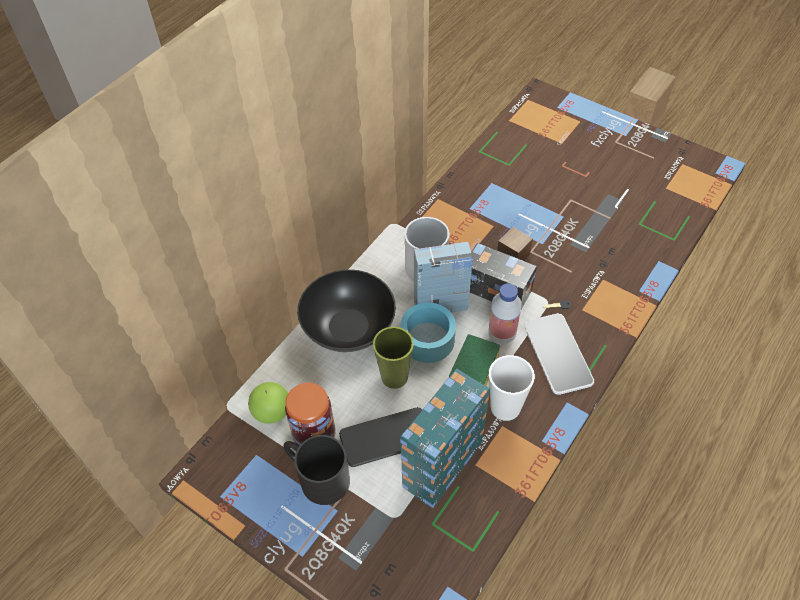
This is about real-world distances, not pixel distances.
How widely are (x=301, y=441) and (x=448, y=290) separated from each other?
375 mm

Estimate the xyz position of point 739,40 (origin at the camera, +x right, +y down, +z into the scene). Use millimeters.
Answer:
(1329, -1016, 3116)

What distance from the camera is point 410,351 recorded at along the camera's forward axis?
4.289ft

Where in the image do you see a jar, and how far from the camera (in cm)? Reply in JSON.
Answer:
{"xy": [309, 412], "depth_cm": 123.6}

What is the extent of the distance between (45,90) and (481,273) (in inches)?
80.57

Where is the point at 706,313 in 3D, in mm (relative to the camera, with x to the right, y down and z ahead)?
(905, 40, 2351)

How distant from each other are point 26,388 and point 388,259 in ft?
2.270

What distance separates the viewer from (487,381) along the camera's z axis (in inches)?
54.46

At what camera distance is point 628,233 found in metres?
1.593

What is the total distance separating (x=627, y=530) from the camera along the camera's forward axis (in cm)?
196.9

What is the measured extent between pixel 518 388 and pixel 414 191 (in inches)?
45.25

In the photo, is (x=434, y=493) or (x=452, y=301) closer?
(x=434, y=493)

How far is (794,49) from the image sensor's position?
10.094 ft

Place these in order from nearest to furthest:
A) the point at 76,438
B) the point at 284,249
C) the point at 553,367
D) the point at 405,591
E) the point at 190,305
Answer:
the point at 405,591
the point at 553,367
the point at 76,438
the point at 190,305
the point at 284,249

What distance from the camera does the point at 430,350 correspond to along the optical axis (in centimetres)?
138.8

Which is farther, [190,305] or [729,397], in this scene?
[729,397]

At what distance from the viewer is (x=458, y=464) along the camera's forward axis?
4.125 ft

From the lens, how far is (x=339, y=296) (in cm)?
149.1
